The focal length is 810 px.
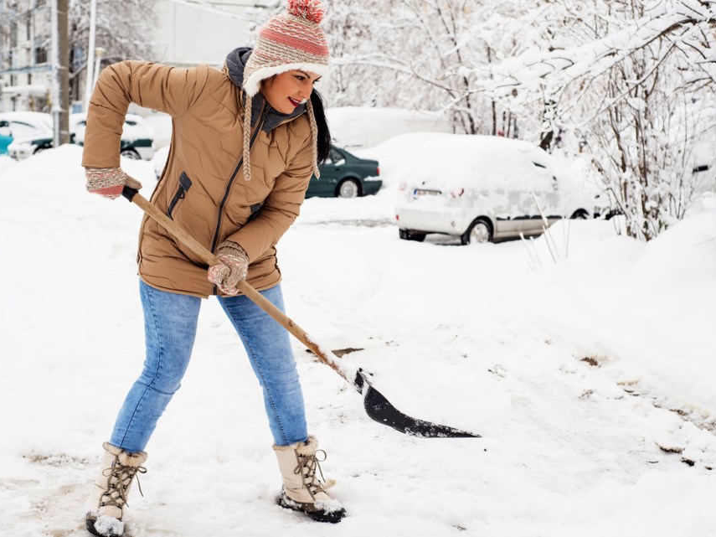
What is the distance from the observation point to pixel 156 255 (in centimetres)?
279

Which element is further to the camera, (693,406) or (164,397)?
(693,406)

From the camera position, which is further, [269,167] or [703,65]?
[703,65]

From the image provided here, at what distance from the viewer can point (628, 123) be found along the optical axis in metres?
7.23

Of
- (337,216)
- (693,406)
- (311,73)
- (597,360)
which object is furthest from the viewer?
(337,216)

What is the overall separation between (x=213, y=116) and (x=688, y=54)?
224 inches

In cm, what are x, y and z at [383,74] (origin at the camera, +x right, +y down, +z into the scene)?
(91, -681, 2865)

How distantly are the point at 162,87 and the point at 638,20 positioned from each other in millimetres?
4431

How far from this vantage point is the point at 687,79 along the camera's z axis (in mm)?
7499

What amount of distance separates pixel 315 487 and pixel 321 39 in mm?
1630

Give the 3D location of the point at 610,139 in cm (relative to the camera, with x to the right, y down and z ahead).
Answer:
(231, -118, 747)

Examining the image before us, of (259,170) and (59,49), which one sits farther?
(59,49)

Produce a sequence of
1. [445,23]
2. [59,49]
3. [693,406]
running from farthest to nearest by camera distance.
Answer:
[445,23]
[59,49]
[693,406]

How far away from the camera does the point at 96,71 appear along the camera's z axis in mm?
31043

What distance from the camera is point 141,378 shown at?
9.27 feet

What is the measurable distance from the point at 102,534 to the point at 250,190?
1.27 metres

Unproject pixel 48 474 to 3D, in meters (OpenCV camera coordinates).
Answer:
(-1.25, 0.83, 3.26)

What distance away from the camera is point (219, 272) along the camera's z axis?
2.67m

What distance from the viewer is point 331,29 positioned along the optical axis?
26.5 metres

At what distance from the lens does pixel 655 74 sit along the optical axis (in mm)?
7112

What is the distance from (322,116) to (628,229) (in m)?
5.32

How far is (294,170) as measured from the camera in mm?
2957

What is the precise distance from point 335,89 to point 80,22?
13.4 m
